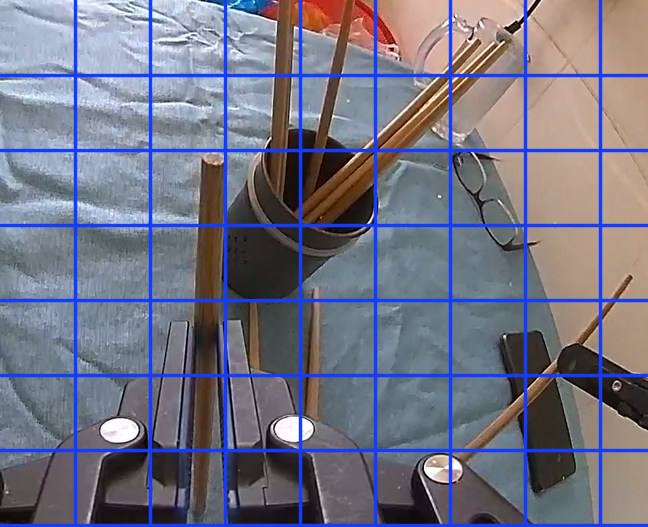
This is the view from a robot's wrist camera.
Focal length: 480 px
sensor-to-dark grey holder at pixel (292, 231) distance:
27.1 centimeters.
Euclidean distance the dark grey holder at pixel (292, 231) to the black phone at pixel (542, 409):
33.4 centimeters.
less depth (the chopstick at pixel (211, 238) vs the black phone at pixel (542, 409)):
The chopstick.
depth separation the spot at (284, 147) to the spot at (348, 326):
9.1 centimeters.
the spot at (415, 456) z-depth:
34.6 centimeters.
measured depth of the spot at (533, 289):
53.1 centimeters.
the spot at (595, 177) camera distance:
60.9 centimeters.
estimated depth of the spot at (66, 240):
28.5 centimeters.
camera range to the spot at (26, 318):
24.8 centimeters.
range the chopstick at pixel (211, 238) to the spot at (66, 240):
21.2 centimeters.
